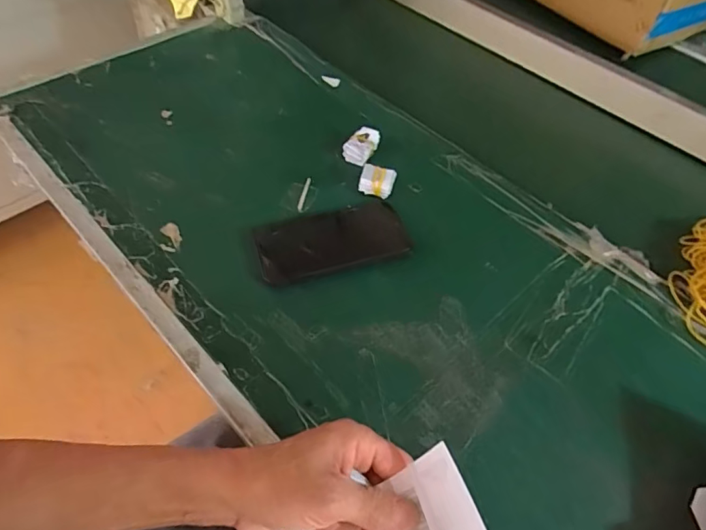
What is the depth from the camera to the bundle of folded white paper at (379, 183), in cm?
56.6
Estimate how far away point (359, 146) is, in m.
0.584
